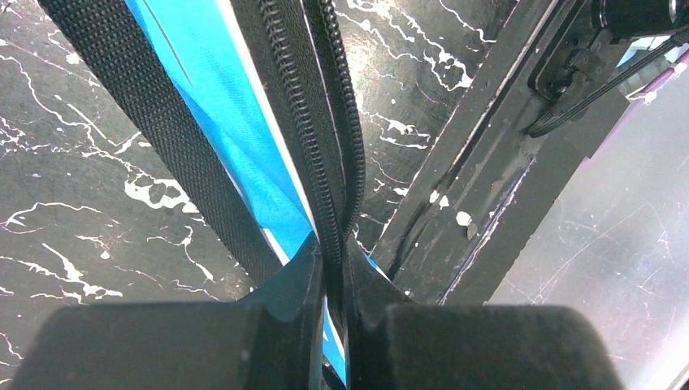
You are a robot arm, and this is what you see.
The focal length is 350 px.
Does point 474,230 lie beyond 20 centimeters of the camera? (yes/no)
Yes.
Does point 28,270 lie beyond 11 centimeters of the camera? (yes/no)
Yes.
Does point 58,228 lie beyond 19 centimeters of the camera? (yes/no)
Yes.
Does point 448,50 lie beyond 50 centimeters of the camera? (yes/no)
No.
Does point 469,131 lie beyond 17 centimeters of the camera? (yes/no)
Yes.
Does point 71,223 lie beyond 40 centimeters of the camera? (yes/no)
No.
